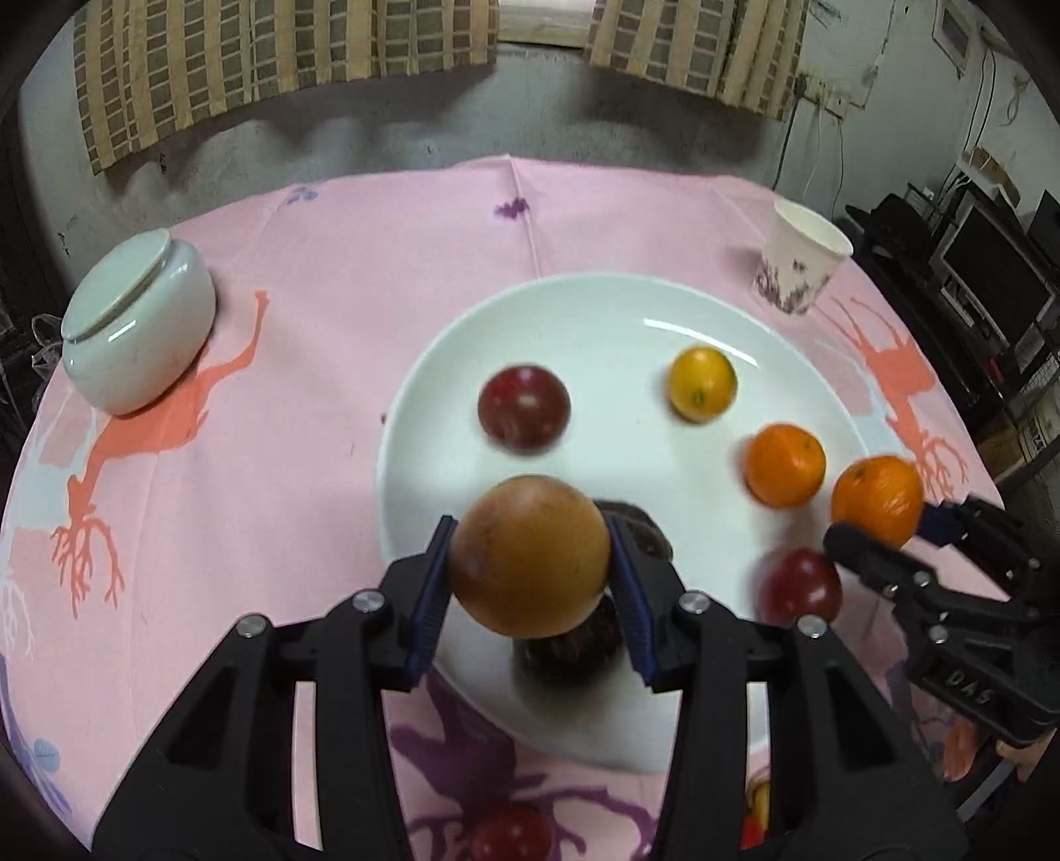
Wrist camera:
The true width of the dark fruit at (524, 405) is 3.9 cm.
When the round brown fruit at (531, 548) and the paper cup are compared by distance to the camera, the closer is the round brown fruit.
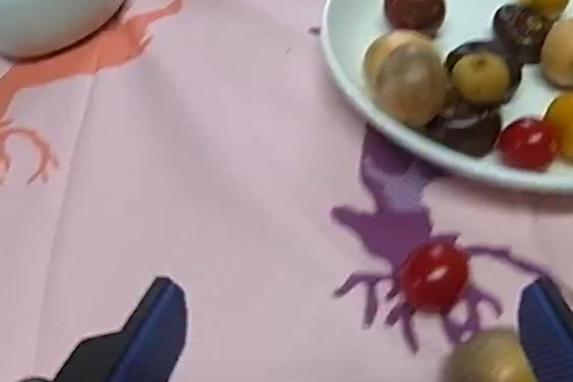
The true width of the red cherry tomato at (433, 275) is 3.0 cm.
